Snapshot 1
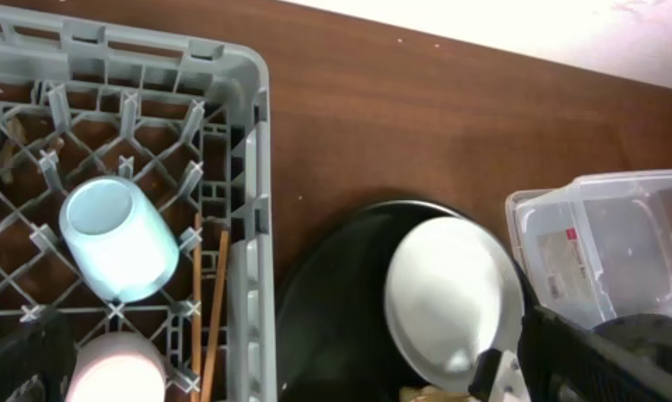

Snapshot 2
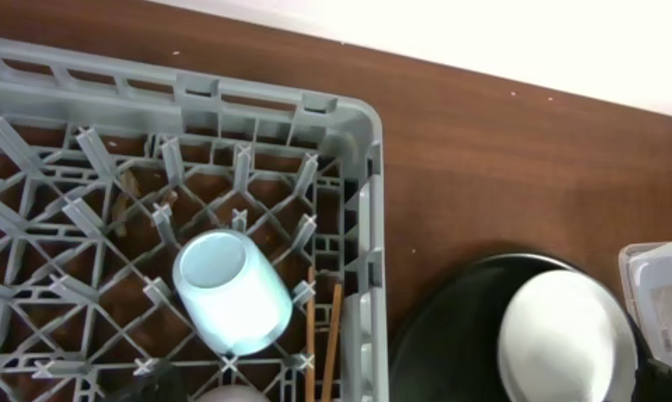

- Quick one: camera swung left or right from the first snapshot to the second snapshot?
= left
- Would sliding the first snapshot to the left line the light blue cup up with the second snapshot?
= no
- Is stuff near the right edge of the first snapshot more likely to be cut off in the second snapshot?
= yes
